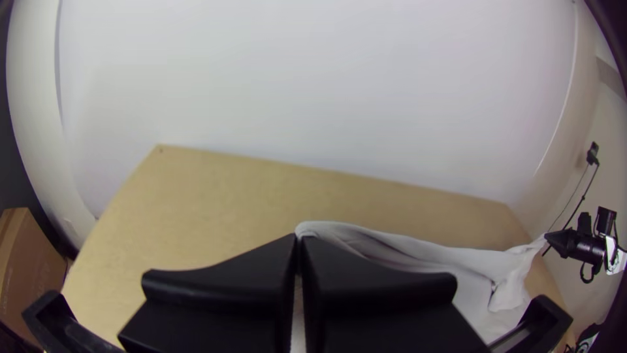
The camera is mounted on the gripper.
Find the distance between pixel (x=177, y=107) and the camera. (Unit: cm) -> 40.7
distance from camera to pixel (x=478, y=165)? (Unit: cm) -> 55.9
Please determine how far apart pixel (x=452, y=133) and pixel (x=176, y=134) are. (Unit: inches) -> 26.8
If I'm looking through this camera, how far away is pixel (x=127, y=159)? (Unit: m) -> 0.461
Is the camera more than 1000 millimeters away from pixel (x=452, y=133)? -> nope
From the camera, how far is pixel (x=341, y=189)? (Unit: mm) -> 464
